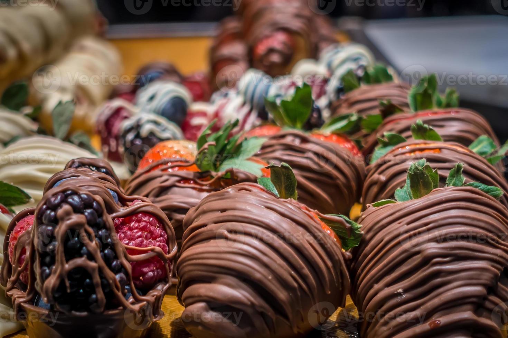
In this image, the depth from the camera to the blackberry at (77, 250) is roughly 17 cm.
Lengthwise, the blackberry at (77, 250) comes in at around 3 cm.
